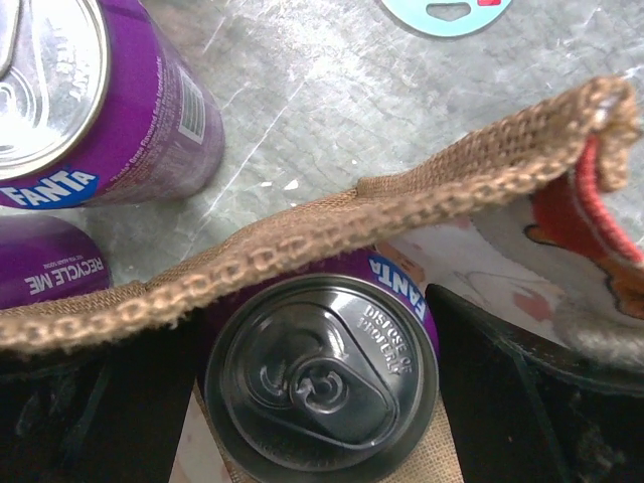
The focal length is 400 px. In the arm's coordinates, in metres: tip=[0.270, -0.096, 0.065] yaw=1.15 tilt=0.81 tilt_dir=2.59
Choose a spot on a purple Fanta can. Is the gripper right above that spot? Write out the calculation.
Purple Fanta can: pixel (322, 374)
Going straight down, the gripper lands at: (324, 293)
Offset right in the image ~ -0.008 m
Offset up in the image ~ -0.006 m
Image right, in the arm's axes = (cos(yaw), sin(yaw)) = (cos(1.15), sin(1.15)) = (0.408, 0.913)
Image up, in the arm's axes = (-sin(yaw), cos(yaw)) = (-0.913, 0.408)
Move = offset right * image right + offset up * image up = -0.008 * (0.408, 0.913) + (-0.006) * (-0.913, 0.408) = (0.002, -0.010) m
Target = tip + move = (0.270, -0.096) + (0.002, -0.010) = (0.272, -0.106) m
Length of the move = sqrt(0.002**2 + (-0.010)**2) = 0.010 m
Lined up (within 0.02 m)? 0.010 < 0.02, so yes
